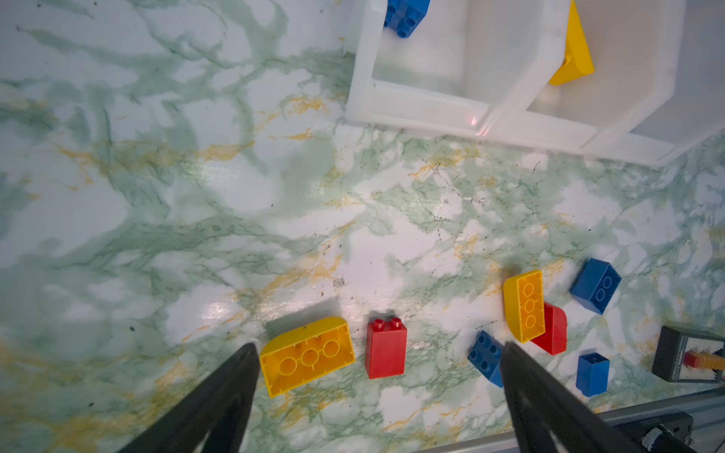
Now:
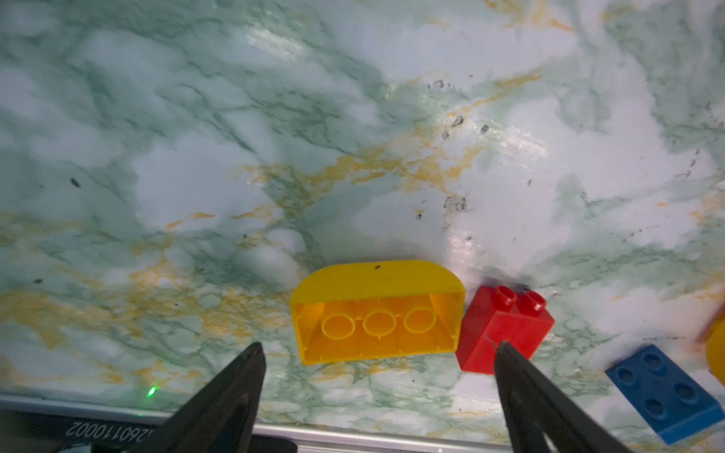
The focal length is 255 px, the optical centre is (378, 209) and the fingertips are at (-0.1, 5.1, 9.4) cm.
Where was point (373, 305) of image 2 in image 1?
[304, 346]
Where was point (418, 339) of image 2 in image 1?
[333, 361]
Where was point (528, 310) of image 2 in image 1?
[393, 328]
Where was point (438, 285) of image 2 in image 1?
[336, 325]
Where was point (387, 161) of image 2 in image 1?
[299, 272]
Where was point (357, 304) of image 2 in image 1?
[295, 348]
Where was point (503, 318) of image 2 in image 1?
[379, 336]
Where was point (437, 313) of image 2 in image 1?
[339, 341]
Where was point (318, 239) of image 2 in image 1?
[270, 322]
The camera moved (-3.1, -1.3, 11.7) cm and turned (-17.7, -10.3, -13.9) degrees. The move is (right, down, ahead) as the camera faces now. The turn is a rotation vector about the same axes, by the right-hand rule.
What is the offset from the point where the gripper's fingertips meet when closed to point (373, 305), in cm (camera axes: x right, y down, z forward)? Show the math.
Match in image 1: (304, 346)
Lens distortion: small, but non-square pixels can throw off triangulation
Estimated depth ≈ 9.8 cm
Right of the camera ≈ -0.2 cm
Down from the camera ≈ 3.5 cm
From the fingertips = (right, down, depth) - fingertips = (-0.2, 3.5, 9.8) - (-0.1, 5.1, 9.4) = (-0.1, -1.6, 0.4) cm
Between the fingers? maybe
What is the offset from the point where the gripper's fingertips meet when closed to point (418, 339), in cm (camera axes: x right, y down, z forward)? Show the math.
Match in image 1: (333, 361)
Lens distortion: small, but non-square pixels can throw off triangulation
Estimated depth ≈ 10.6 cm
Right of the camera ≈ 1.7 cm
Down from the camera ≈ 5.1 cm
From the fingertips = (right, down, depth) - fingertips = (1.7, 5.1, 10.6) - (-0.1, 5.1, 9.4) = (1.8, 0.0, 1.2) cm
Between the fingers? maybe
